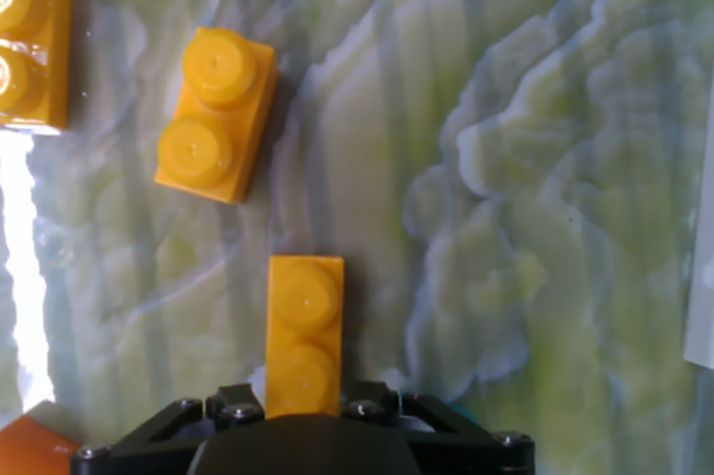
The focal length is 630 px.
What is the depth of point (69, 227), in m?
0.279
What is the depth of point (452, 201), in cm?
28.1
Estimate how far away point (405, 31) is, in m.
0.280
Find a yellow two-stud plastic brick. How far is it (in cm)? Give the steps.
Location: (303, 331)
Edges: (267, 336), (341, 338)
Size in the image = sqrt((341 - 267)^2 + (338 - 336)^2) = 74 px
Actual size ≈ 2.9 cm
Depth = focal length * actual size / size in the image = 630 * 2.9 / 74 = 24.7 cm
